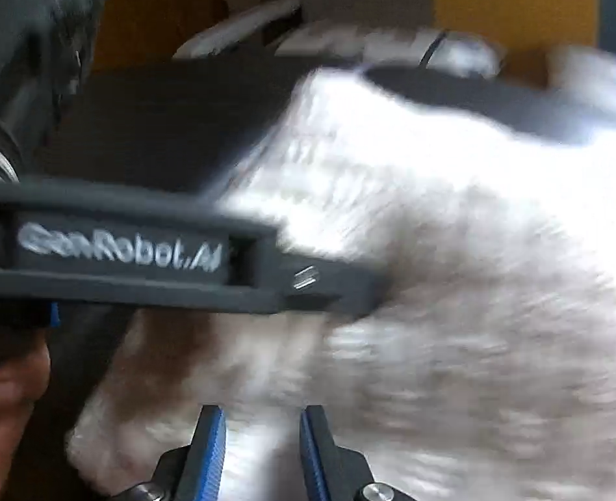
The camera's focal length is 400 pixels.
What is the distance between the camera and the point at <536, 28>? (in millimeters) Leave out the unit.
678

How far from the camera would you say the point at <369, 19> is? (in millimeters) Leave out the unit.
893

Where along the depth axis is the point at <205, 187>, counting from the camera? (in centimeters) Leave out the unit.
31

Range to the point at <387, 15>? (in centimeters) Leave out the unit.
86

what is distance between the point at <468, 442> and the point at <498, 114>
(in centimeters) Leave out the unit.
31

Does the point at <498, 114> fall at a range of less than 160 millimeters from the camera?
no

